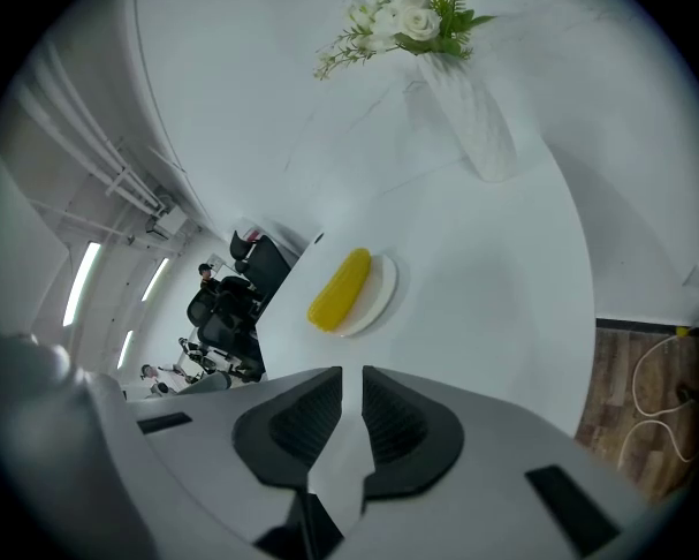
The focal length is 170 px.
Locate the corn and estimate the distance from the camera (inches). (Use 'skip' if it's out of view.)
340,289, 10.9 inches
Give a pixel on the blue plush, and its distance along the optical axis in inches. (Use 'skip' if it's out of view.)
skip
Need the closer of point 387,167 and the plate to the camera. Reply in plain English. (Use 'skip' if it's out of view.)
The plate, I think.
